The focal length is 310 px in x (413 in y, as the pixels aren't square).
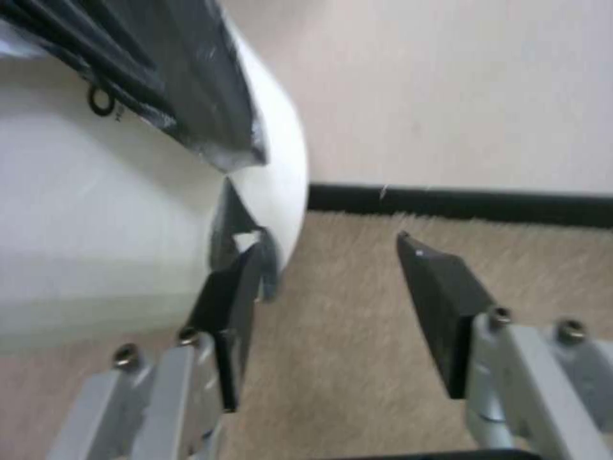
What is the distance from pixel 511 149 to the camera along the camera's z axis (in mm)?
520

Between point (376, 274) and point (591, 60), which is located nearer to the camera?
point (591, 60)

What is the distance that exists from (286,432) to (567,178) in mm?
565

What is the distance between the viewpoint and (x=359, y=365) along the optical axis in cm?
49.0

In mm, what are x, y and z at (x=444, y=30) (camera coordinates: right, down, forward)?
(194, -213, 434)

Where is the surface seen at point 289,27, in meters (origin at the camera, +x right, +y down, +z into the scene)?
(-0.028, -0.235, 0.474)

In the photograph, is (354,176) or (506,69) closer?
(506,69)

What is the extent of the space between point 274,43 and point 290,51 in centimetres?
2.6

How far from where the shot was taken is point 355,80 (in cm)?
50.5

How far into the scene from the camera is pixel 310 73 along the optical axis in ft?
1.679

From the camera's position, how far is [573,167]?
513mm

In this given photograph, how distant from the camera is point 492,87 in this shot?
46.6 centimetres

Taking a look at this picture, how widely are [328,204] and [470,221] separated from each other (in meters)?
0.281

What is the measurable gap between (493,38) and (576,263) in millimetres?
321

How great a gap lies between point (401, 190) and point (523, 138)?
8.25 inches

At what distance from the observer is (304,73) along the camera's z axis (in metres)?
0.514

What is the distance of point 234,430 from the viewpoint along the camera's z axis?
46.4 cm

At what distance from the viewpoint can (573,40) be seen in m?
0.409

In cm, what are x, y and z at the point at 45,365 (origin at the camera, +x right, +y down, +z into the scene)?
(-48.7, 18.6, 56.7)

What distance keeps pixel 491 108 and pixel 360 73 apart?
0.210 metres

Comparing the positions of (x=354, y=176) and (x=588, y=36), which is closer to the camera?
(x=588, y=36)
